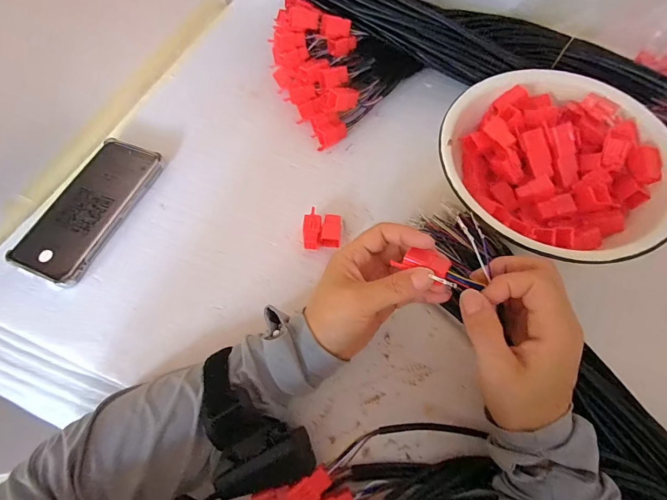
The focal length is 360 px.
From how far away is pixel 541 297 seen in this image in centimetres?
22.3

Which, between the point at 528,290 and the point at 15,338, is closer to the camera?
the point at 528,290

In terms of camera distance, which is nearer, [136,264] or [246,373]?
[246,373]

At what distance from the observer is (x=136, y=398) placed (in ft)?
0.87

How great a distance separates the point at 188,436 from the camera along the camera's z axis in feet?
0.82

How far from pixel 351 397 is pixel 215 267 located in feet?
0.58

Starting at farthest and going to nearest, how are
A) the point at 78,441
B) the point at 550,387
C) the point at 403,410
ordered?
1. the point at 403,410
2. the point at 78,441
3. the point at 550,387

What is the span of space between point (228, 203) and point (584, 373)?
0.36m

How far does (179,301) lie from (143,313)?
0.03 meters

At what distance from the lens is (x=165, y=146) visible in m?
0.41

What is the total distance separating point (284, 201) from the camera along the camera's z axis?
385mm

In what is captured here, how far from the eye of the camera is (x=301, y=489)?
0.25 meters

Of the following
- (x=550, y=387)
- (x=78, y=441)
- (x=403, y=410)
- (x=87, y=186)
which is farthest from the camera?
(x=87, y=186)

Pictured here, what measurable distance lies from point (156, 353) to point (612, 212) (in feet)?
1.43

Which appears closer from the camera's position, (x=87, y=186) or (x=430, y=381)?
(x=430, y=381)

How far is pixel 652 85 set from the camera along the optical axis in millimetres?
407

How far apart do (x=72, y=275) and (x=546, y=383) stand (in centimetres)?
39.8

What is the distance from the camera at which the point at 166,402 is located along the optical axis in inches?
10.11

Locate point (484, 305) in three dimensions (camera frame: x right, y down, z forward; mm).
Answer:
(97, 36, 231)

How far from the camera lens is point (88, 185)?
383 mm

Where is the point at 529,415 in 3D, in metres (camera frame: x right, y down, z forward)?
(0.116, 0.098, 0.214)

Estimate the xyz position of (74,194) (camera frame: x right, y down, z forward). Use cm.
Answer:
(-27.4, -5.9, 37.8)

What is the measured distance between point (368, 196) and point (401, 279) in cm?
16.0
